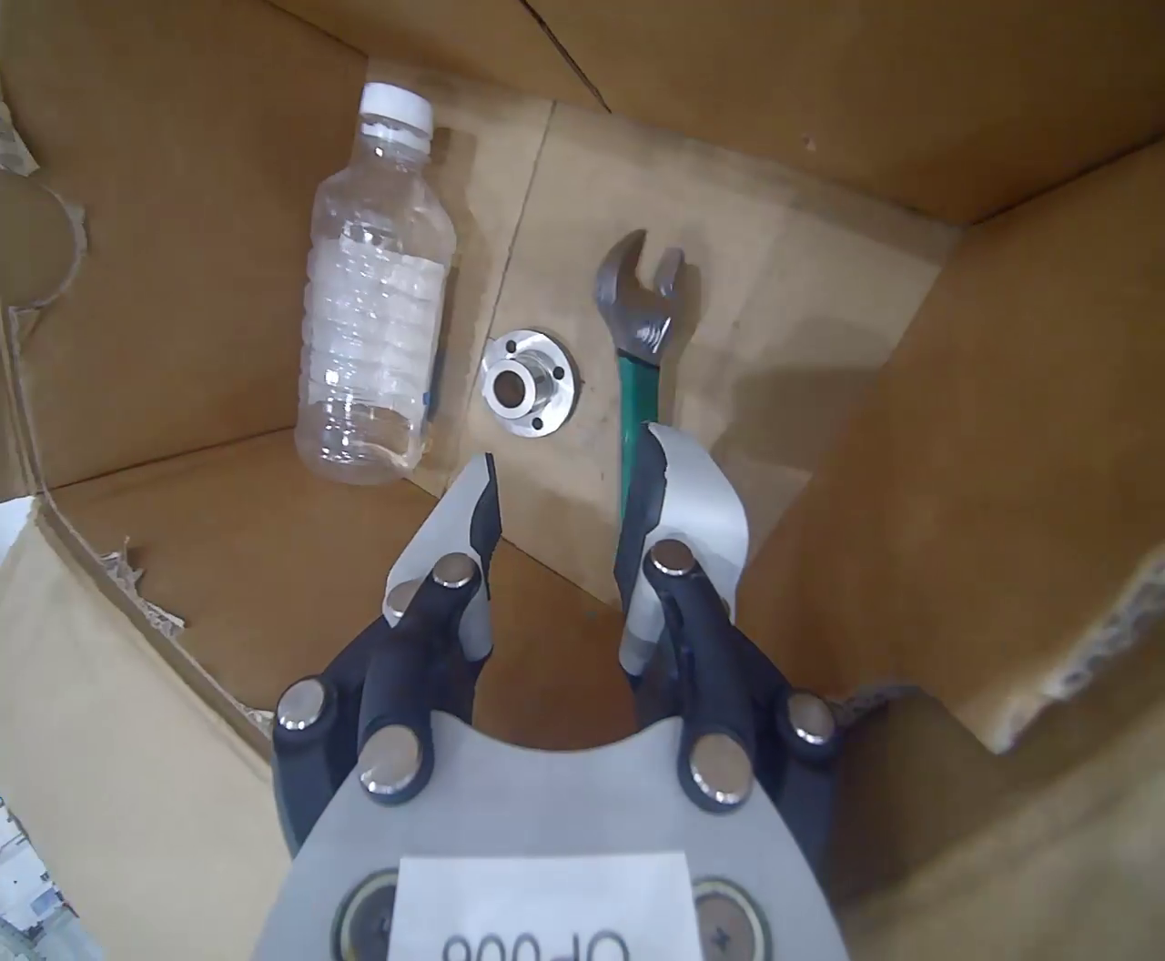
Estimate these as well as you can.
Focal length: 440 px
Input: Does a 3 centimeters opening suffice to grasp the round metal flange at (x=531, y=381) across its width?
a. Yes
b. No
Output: b. No
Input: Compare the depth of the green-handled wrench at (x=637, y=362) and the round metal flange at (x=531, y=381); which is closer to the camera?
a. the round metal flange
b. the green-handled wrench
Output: b. the green-handled wrench
